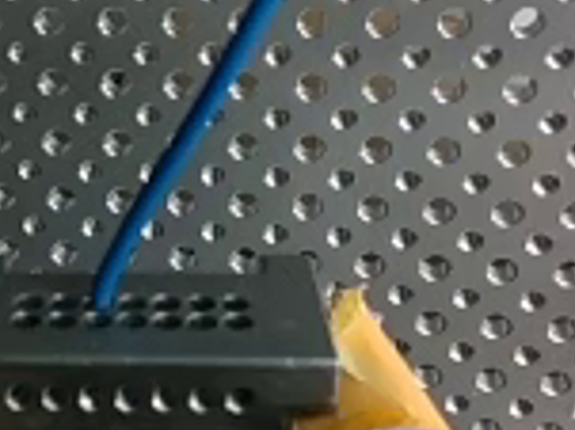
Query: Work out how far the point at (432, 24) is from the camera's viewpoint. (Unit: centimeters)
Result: Approx. 34.2 cm.
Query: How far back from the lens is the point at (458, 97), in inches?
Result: Approx. 13.9 in.
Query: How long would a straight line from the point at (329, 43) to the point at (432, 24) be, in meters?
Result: Approx. 0.030 m.
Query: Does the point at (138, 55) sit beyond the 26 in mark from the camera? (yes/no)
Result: No.
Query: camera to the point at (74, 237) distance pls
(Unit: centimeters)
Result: Approx. 37.4 cm.
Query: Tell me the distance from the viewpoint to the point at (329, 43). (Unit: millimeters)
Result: Approx. 345 mm.
